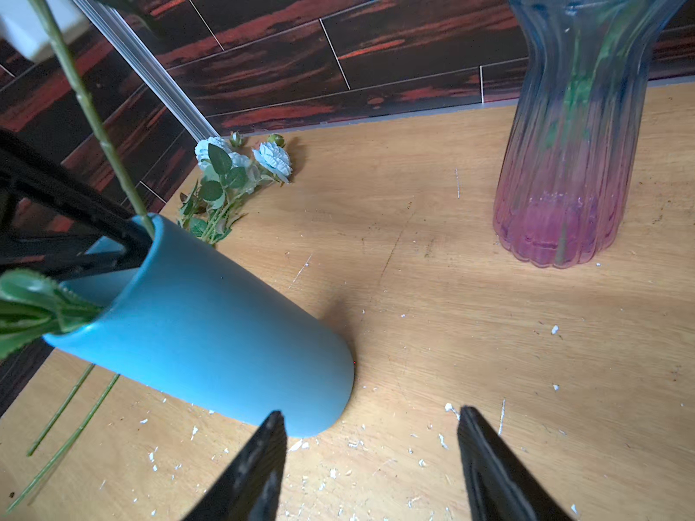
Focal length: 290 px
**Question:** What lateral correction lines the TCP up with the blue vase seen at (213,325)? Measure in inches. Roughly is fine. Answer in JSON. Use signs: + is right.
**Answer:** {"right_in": -3}

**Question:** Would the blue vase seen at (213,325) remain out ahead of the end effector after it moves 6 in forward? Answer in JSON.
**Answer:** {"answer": false}

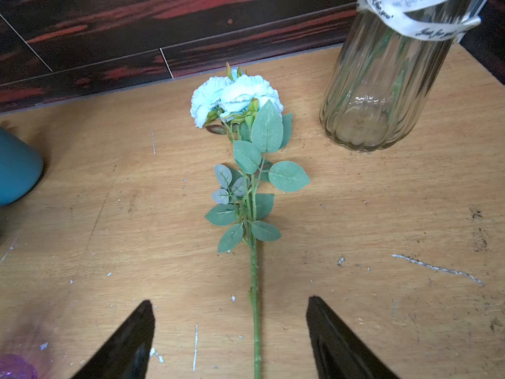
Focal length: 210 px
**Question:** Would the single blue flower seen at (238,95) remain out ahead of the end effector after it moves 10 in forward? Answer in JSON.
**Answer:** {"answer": false}

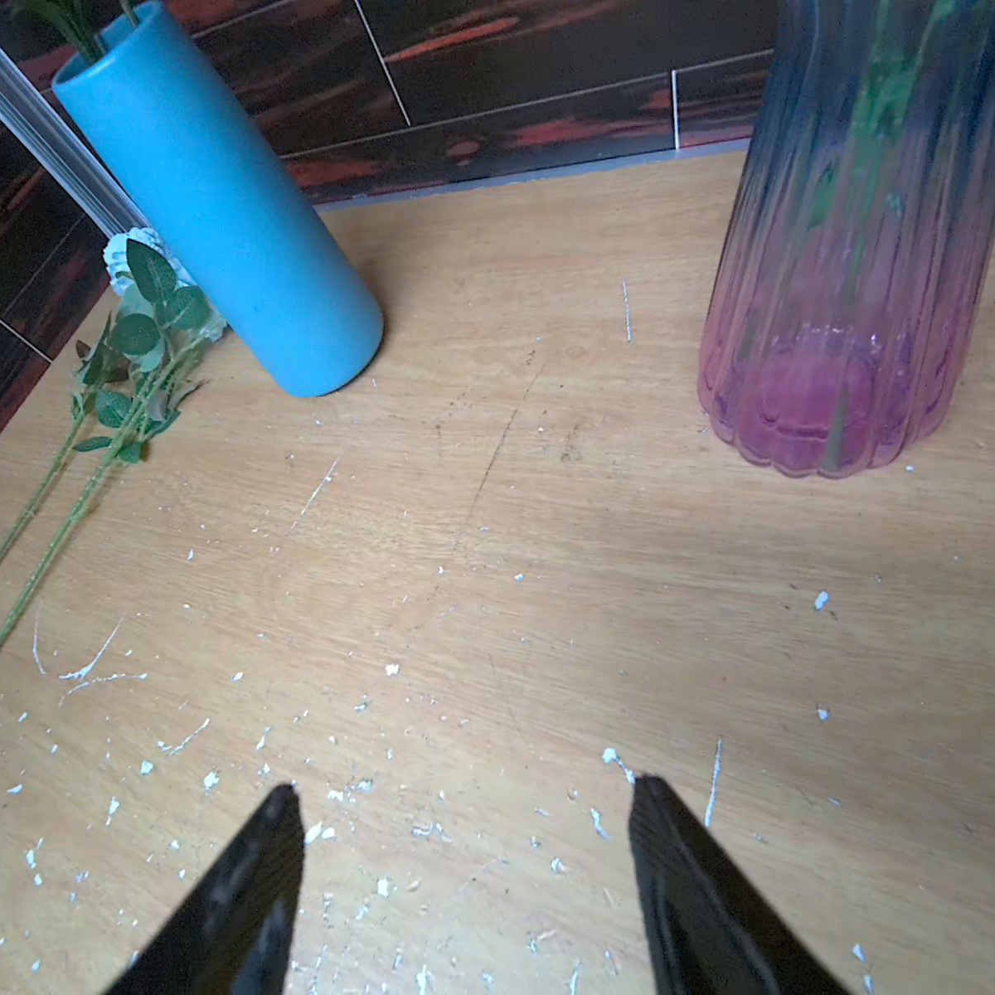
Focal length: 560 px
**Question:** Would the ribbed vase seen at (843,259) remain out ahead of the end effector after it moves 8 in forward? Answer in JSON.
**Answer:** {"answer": false}

